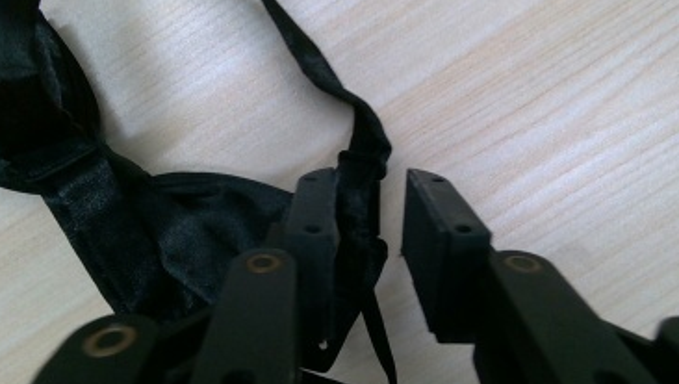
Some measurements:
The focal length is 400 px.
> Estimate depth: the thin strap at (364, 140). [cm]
roughly 11.5 cm
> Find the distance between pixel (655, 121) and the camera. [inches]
roughly 4.8 in
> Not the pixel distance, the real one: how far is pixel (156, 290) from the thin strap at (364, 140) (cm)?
roughly 6.7 cm
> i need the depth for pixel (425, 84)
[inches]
roughly 4.7 in
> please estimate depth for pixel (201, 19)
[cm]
roughly 11.7 cm
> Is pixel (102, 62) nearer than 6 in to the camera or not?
yes
